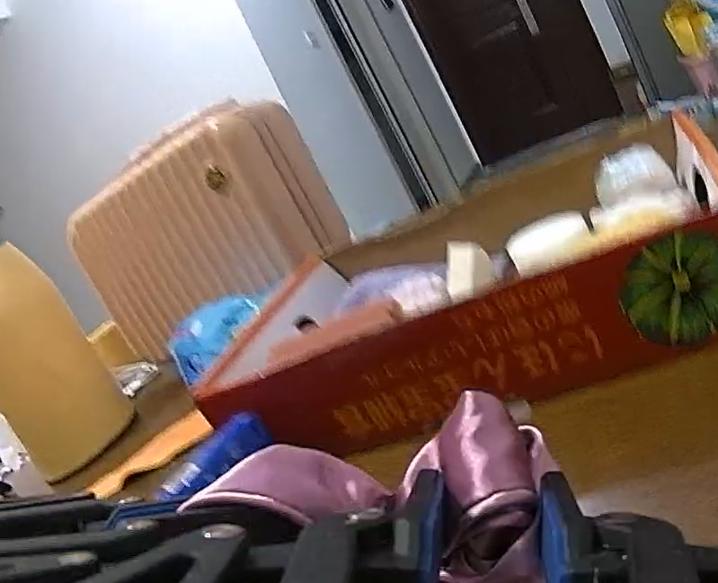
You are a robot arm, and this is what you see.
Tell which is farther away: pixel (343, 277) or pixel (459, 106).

pixel (459, 106)

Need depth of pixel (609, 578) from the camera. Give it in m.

about 0.08 meters

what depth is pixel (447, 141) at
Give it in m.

about 4.52 meters

